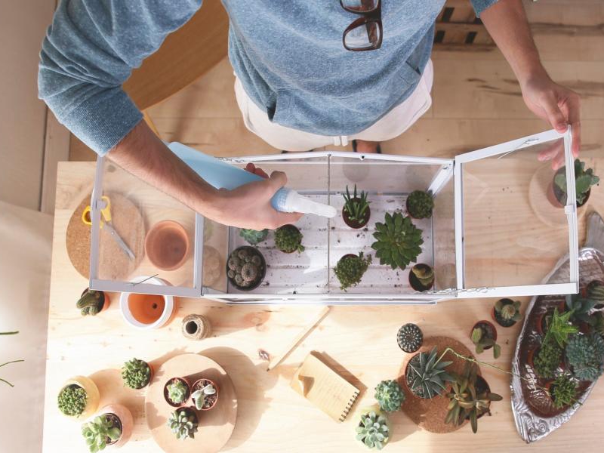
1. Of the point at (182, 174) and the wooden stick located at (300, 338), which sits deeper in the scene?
The wooden stick located at (300, 338).
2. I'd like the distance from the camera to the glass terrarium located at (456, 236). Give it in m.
0.924 meters.
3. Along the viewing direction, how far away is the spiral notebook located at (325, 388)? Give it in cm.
99.4 centimeters.
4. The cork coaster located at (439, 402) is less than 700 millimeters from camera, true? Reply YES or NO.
NO.
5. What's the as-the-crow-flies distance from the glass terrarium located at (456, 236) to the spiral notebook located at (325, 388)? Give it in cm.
38.5 centimeters.
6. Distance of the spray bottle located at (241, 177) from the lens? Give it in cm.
81.8 centimeters.
